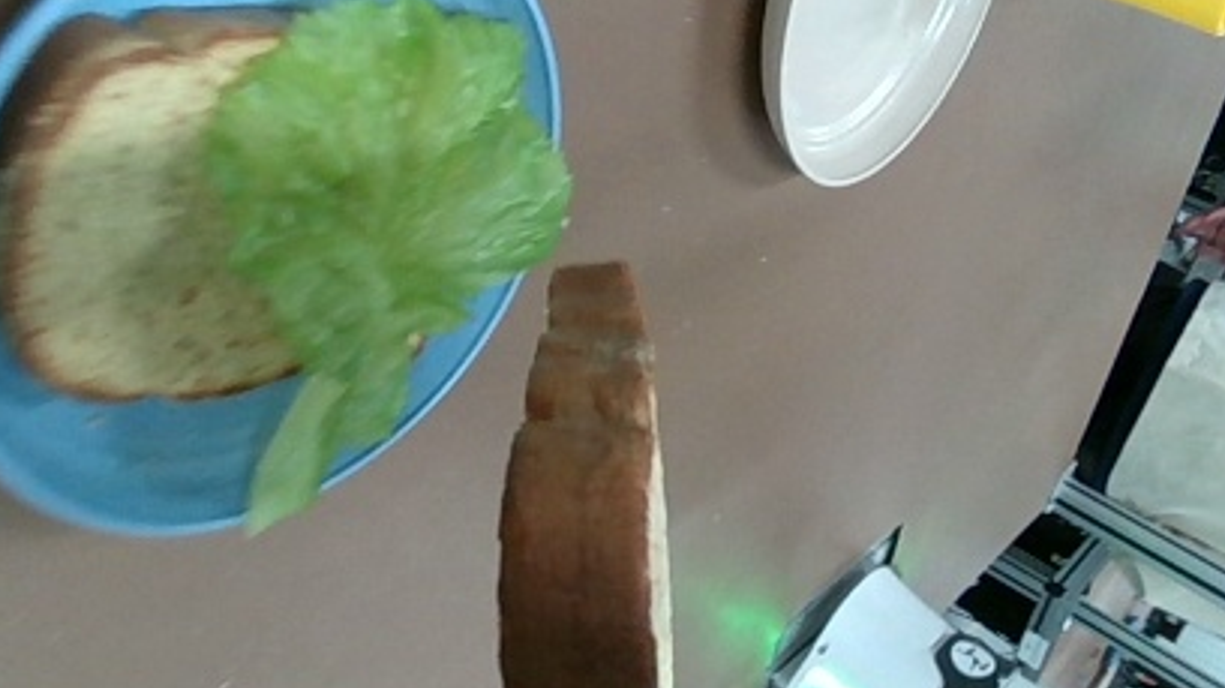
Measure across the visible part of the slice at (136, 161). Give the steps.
Physical size ~ 10.4 cm
Opposite edges: (133, 23), (143, 398)
Size in the image = sqrt((143 - 133)**2 + (398 - 23)**2) = 375 px
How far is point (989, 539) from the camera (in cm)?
142.9
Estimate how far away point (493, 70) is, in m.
0.364
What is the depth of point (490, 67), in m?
0.363
